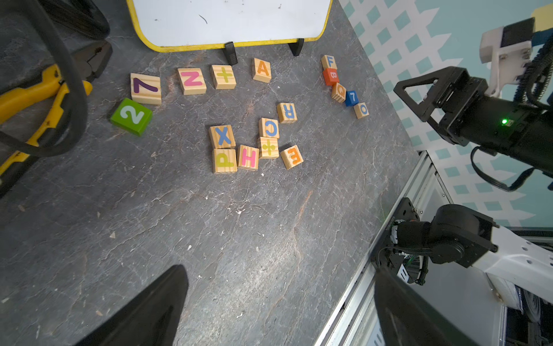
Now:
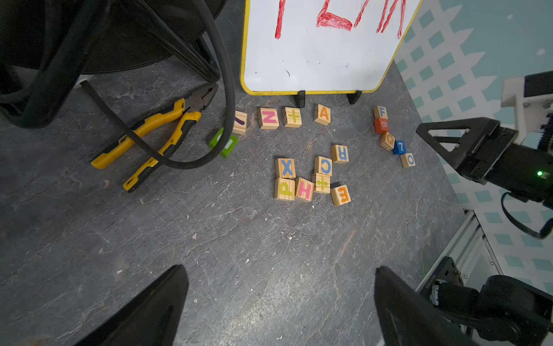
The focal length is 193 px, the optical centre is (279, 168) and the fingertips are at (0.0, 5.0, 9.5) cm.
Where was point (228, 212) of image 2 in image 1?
[155, 199]
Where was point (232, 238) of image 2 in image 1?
[166, 227]
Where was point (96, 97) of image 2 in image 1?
out of view
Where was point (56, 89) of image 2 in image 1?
out of view
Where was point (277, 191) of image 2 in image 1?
[215, 165]
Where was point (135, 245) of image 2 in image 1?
[23, 263]
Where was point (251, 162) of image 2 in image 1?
[177, 136]
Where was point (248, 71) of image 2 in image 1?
[143, 19]
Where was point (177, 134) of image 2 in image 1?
[56, 114]
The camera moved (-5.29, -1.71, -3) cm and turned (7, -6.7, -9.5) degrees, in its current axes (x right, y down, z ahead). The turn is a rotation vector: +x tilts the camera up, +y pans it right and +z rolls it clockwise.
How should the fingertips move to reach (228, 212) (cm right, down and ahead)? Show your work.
In image 1: (155, 199)
Lens distortion: small
Without the rotation = (155, 199) rotated by (-7, 6.7, 9.5) degrees = (178, 202)
Disparity in x = 178 - 228 = -50 px
Pixels from centre = 178 - 279 = -101 px
Depth = (focal length * move right - pixels from centre * move ahead) / disparity = (193 * (-5.29) - (-101) * (-3)) / (-50) = (-1020.97 - 303) / (-50) = -1323.97 / (-50) = 26.5 cm
Right of the camera ≈ -6.9 cm
Down from the camera ≈ 5.7 cm
From the fingertips = (right, down, depth) - fingertips = (-6.9, 5.7, 26.5) - (0.0, 5.0, 9.5) = (-6.9, 0.7, 17.0) cm
Between the fingers? no
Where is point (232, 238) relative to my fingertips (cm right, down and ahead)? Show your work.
In image 1: (166, 227)
Lens distortion: small
Without the rotation = (166, 227) rotated by (-7, 6.7, 9.5) degrees = (181, 232)
Disparity in x = 181 - 232 = -51 px
Pixels from centre = 181 - 279 = -98 px
Depth = (focal length * move right - pixels from centre * move ahead) / disparity = (193 * (-5.29) - (-98) * (-3)) / (-51) = (-1020.97 - 294) / (-51) = -1314.97 / (-51) = 25.8 cm
Right of the camera ≈ -6.2 cm
Down from the camera ≈ 8.8 cm
From the fingertips = (right, down, depth) - fingertips = (-6.2, 8.8, 25.8) - (0.0, 5.0, 9.5) = (-6.2, 3.8, 16.3) cm
Between the fingers? no
